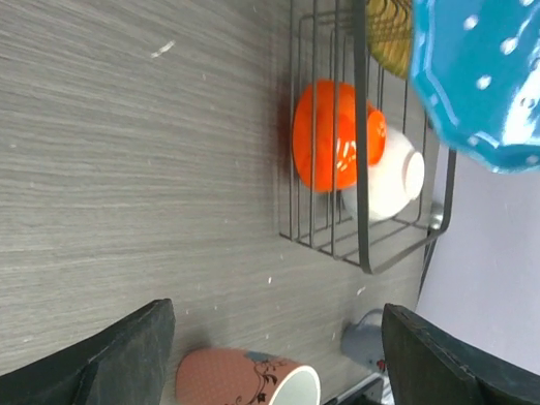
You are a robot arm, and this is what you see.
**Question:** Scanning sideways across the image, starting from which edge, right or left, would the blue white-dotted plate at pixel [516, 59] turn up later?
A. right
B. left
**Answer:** B

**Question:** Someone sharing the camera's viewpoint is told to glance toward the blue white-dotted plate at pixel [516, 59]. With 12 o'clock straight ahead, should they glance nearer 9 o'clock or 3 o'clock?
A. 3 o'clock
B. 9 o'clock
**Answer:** A

